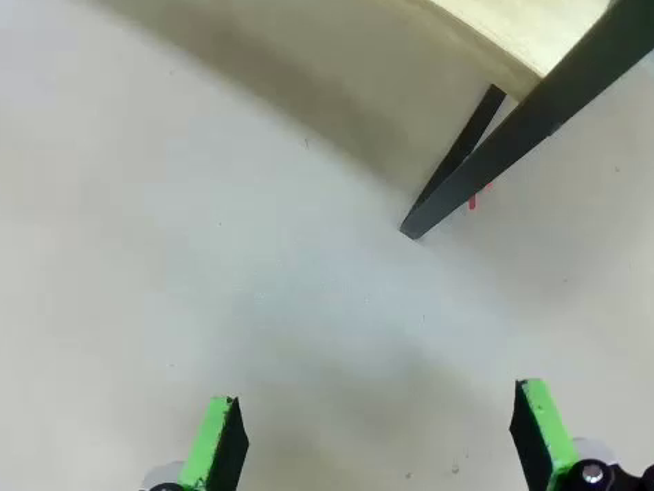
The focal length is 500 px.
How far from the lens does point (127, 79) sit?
0.250 m

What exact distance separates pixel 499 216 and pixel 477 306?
48 millimetres

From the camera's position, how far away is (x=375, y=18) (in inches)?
10.27

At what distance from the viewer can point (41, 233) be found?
0.778 ft

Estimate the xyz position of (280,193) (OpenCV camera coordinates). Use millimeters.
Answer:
(-23, -26, 245)

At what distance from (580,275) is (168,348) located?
0.218 metres

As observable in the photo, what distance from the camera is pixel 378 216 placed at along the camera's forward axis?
0.807 ft

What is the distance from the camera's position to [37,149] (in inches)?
9.57

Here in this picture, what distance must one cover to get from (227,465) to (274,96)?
19.4 cm

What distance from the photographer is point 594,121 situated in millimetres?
260

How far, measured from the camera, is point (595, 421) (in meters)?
0.235

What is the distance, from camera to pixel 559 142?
25.7cm

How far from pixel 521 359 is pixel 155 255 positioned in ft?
0.631

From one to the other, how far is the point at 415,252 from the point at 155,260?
5.07 inches

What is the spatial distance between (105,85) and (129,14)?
48mm

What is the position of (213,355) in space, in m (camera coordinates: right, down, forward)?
(-0.055, 0.053, 0.233)

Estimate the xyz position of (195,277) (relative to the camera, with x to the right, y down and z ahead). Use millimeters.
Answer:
(-64, 15, 238)

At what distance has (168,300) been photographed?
23.5cm
